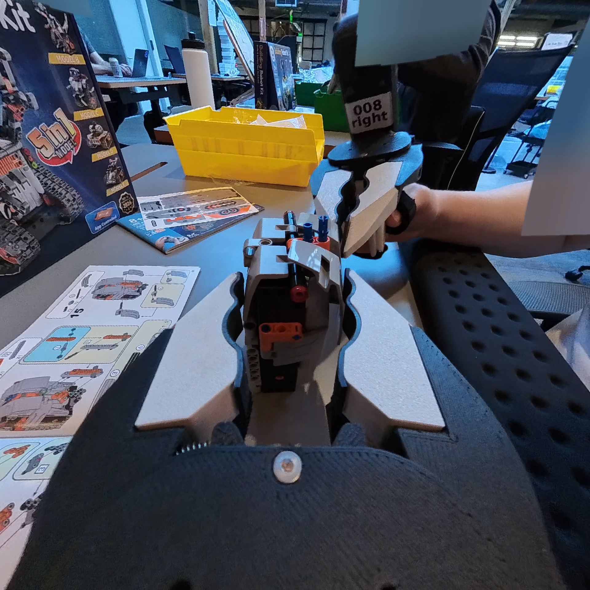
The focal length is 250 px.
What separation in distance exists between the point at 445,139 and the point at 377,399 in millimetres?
1243

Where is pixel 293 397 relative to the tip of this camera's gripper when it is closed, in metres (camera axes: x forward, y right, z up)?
(0.032, -0.001, -0.091)

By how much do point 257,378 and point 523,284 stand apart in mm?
539

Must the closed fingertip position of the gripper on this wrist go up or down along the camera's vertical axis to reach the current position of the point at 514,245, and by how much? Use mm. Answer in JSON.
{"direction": "up", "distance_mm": 48}

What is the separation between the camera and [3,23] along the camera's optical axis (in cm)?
20.9

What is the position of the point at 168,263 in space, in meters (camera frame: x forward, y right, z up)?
(0.298, -0.152, 0.038)

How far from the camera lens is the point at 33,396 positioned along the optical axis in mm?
168

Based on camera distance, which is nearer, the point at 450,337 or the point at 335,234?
the point at 335,234

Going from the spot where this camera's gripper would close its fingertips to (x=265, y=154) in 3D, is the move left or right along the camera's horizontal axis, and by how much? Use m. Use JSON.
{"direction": "left", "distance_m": 0.057}

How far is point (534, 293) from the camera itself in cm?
44.1

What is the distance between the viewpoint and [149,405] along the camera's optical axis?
66 mm

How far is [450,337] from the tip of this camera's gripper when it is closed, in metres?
0.15

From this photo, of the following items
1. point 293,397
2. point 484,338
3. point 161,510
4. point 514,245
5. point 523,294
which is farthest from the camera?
point 523,294

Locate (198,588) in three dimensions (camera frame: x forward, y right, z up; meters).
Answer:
(0.037, -0.014, -0.044)

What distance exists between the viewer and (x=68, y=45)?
0.848 ft

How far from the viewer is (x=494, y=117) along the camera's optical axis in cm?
102.4

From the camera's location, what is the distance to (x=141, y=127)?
3284 mm

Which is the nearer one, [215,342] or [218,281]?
[215,342]

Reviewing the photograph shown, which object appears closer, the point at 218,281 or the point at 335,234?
the point at 335,234

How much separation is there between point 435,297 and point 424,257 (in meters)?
0.07

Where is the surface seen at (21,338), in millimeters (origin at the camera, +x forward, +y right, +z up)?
(207, -229, -37)

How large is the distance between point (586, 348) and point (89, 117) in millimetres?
593

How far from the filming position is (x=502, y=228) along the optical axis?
0.974ft

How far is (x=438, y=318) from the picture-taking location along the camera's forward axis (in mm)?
228

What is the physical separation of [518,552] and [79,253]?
0.41m

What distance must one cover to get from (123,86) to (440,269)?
2659 mm

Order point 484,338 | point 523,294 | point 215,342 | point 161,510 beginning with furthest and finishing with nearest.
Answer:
point 523,294 → point 484,338 → point 215,342 → point 161,510
